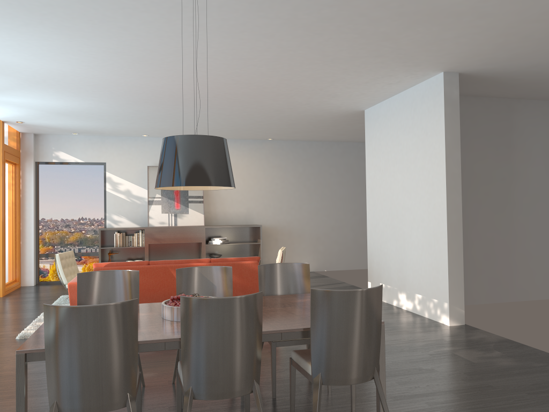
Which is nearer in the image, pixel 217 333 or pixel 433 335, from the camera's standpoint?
pixel 217 333

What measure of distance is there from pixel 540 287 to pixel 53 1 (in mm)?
7569

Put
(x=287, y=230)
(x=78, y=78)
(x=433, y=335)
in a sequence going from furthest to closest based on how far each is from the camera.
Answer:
(x=287, y=230), (x=78, y=78), (x=433, y=335)

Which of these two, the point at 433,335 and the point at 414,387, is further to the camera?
the point at 433,335

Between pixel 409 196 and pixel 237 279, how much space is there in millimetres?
2684

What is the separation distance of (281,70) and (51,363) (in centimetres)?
429

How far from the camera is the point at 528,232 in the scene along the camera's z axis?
7.42 meters

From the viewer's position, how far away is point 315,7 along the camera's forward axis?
158 inches

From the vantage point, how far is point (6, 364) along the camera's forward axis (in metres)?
4.58

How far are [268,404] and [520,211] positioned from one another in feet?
18.5

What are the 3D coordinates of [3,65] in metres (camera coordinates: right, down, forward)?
(-3.08, -1.55, 5.41)

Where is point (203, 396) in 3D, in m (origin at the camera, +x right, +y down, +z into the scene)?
(-0.39, 1.08, 2.64)

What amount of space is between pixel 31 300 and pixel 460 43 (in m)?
7.57

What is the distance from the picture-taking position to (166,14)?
4.11 meters

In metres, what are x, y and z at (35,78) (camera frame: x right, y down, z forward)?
(-2.98, -1.54, 5.93)

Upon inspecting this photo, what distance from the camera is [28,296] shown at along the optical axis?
8.44m

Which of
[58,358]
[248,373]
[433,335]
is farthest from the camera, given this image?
[433,335]

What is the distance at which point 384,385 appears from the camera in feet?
10.0

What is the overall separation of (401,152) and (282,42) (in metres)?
2.90

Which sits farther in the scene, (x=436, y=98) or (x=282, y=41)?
(x=436, y=98)

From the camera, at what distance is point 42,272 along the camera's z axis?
32.9ft

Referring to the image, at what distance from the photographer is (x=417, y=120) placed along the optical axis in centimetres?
650

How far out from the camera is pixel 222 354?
261 centimetres
